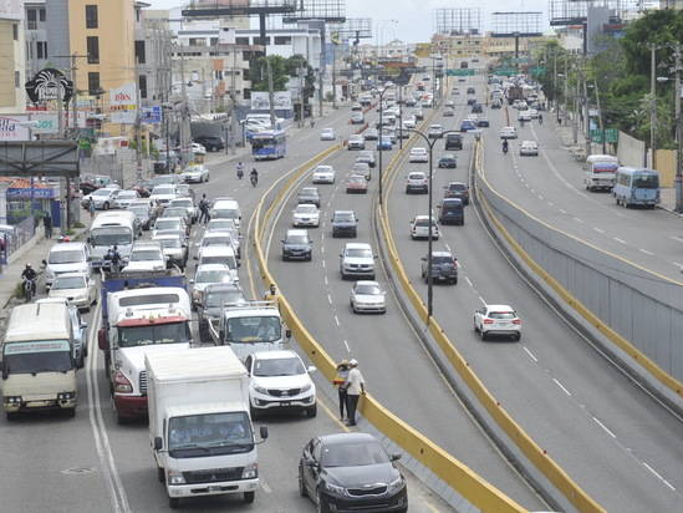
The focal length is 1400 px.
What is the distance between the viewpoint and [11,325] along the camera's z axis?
36.2 metres

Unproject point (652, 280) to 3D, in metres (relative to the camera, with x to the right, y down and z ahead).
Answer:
(10.04, 0.78, 45.07)

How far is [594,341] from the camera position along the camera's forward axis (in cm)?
5029

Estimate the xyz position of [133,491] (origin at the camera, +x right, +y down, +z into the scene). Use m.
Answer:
(-4.00, 4.51, 26.84)

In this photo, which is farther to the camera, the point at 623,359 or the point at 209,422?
the point at 623,359

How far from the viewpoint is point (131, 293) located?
3626 cm

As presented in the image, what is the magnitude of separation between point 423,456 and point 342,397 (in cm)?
574

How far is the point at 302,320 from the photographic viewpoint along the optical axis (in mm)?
53151

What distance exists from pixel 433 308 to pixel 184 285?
18.2 m

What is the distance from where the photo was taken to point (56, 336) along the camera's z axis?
113ft

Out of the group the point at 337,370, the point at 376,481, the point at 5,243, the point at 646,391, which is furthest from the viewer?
the point at 5,243

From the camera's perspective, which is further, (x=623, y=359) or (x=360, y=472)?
(x=623, y=359)

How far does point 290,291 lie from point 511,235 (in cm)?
1643

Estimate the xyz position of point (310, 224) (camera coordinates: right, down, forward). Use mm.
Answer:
(-1751, -1786, 78556)

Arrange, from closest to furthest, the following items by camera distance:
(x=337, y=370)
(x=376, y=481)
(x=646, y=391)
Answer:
1. (x=376, y=481)
2. (x=337, y=370)
3. (x=646, y=391)

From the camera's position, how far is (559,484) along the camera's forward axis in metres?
27.8

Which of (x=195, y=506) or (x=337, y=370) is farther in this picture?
(x=337, y=370)

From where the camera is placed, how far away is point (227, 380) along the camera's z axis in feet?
84.9

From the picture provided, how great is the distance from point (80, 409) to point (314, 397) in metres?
6.21

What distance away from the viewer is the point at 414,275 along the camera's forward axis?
64.3 metres

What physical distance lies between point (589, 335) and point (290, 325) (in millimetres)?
11638

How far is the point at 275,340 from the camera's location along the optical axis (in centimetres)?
3856

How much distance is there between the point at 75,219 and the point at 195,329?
110 feet
